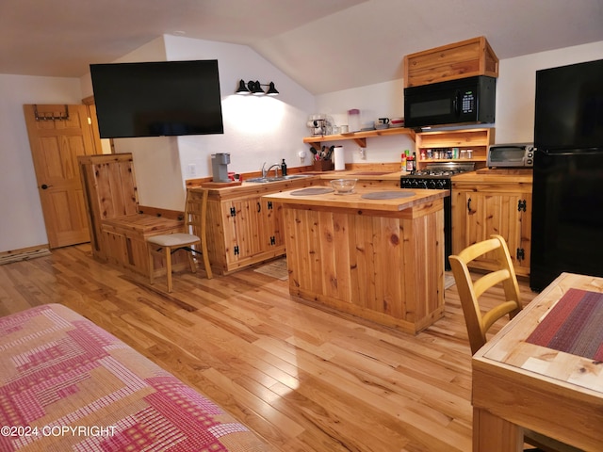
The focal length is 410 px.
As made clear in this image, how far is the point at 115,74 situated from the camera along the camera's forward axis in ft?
13.2

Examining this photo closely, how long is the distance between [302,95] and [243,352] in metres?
4.01

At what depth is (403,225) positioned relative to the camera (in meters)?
2.61

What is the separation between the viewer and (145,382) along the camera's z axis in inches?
46.6

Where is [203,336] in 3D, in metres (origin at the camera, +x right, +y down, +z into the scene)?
(-0.70, 0.80, 2.92)

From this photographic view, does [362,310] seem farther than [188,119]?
No

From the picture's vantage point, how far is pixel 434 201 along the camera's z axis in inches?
108

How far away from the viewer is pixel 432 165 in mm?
4504

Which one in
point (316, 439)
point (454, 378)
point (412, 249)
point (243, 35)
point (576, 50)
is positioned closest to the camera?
point (316, 439)

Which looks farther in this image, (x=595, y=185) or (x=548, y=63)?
(x=548, y=63)

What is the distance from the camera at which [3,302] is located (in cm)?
394

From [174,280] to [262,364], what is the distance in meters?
2.06

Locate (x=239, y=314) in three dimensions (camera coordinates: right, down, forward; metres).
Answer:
(-0.49, 0.71, 3.25)

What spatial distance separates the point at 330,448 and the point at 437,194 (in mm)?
1711

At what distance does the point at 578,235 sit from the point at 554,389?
2.56 metres

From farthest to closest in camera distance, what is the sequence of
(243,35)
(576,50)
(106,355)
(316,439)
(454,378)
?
(243,35)
(576,50)
(454,378)
(316,439)
(106,355)

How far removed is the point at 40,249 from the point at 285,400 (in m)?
5.27

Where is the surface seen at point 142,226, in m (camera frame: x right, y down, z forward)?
(-1.68, 0.00, 4.29)

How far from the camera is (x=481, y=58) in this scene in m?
3.70

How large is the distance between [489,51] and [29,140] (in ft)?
19.3

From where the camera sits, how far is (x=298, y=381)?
2287mm

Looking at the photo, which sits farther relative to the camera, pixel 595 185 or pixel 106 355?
pixel 595 185

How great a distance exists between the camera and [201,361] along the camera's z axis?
2.59 m
